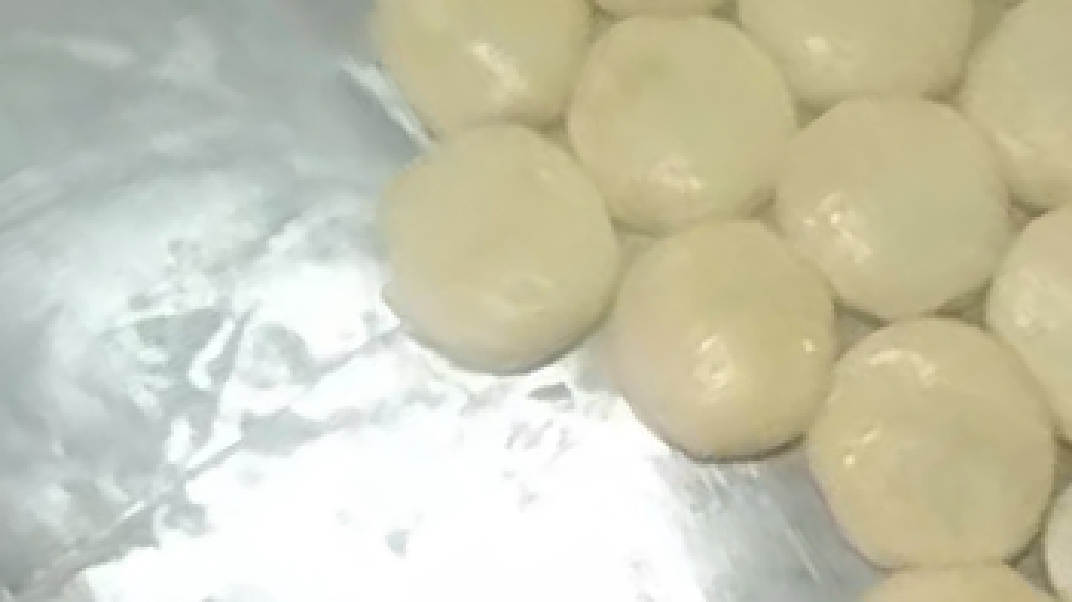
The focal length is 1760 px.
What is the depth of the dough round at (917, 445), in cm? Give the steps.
Edges: (931, 319), (931, 569)
Real span ~ 6.3 cm
Apparent span = 569 - 319 = 250 px
Depth = focal length * real span / apparent span = 1760 * 6.3 / 250 = 44.4 cm
